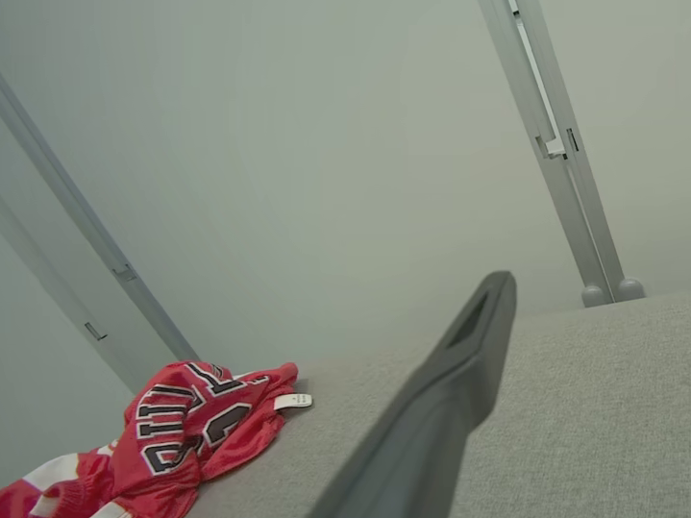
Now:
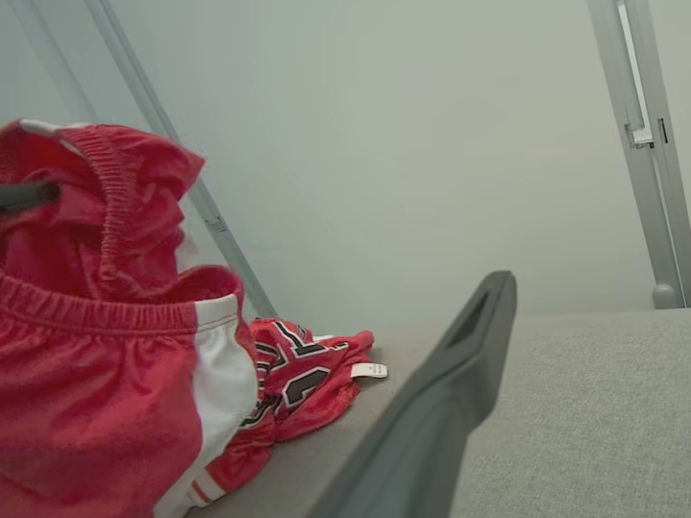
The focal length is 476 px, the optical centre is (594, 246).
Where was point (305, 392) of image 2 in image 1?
[226, 429]
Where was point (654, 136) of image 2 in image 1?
[566, 147]
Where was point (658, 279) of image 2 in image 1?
[586, 281]
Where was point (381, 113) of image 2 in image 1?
[291, 142]
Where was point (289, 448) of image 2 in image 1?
[215, 486]
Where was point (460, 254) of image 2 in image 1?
[388, 276]
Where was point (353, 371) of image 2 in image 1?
[276, 403]
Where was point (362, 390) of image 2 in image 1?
[288, 421]
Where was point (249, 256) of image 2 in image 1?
[163, 301]
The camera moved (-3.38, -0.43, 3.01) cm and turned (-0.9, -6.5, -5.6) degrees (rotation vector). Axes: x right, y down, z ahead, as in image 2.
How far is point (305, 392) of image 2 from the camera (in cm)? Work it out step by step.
Match in image 1: (226, 429)
Lens distortion: too large to triangulate
Depth ~ 42.4 cm
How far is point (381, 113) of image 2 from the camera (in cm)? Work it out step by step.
Match in image 1: (291, 142)
Lens distortion: small
Corrected for the turn = (291, 142) rotated by (0.9, 6.5, 5.6) degrees = (372, 116)
Disparity in x = 372 - 381 = -9 px, too small to triangulate
Depth ~ 81.5 cm
